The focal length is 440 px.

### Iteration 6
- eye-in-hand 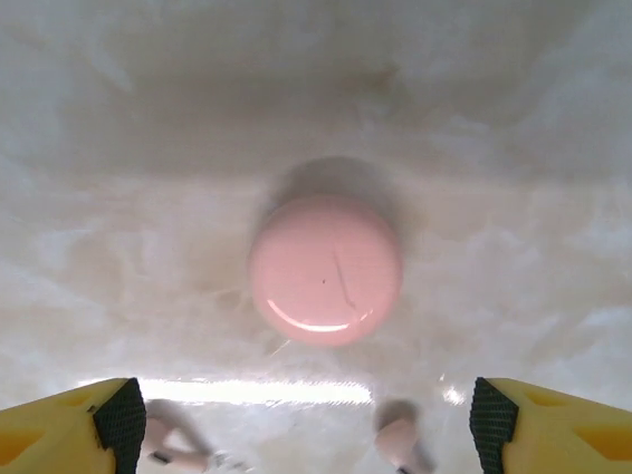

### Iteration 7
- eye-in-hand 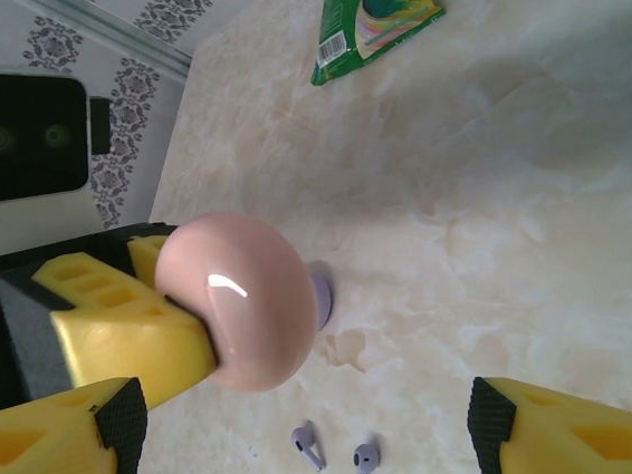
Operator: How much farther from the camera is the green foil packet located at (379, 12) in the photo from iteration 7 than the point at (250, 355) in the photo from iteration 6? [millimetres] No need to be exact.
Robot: 170 mm

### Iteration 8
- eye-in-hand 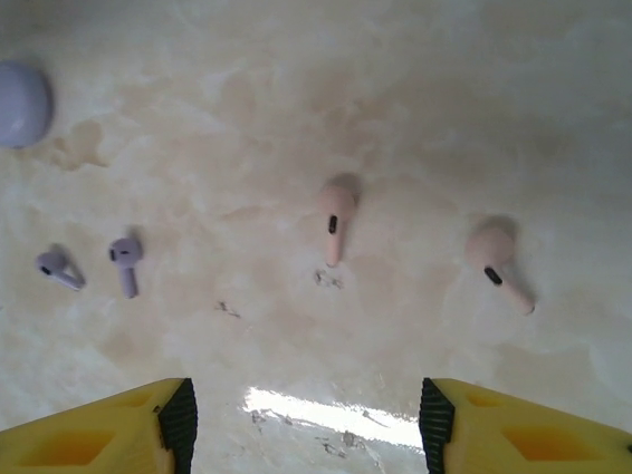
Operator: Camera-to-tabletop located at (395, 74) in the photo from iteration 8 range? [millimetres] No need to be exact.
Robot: Approximately 172 mm
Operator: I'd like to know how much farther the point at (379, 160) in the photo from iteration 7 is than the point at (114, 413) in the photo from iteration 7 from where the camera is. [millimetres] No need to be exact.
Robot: Approximately 248 mm
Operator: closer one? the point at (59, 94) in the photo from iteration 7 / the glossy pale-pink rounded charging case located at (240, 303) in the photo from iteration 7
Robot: The glossy pale-pink rounded charging case located at (240, 303) in the photo from iteration 7
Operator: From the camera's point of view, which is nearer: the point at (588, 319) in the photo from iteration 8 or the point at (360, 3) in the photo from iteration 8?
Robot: The point at (588, 319) in the photo from iteration 8
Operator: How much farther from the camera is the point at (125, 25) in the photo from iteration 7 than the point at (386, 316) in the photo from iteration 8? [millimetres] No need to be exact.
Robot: 544 mm
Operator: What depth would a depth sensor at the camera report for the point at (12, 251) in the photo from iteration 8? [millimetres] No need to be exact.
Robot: Approximately 272 mm
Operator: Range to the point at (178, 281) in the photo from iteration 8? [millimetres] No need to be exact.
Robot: Approximately 221 mm
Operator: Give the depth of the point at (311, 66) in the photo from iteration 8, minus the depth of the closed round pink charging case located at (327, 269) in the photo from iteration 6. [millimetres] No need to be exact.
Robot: 51 mm
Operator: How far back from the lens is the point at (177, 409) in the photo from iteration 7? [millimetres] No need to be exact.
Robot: Approximately 474 mm
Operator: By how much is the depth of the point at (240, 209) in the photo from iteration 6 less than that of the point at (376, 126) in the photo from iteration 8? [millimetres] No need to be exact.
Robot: 26 mm
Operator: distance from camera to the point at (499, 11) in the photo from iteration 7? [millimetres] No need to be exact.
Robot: Approximately 277 mm
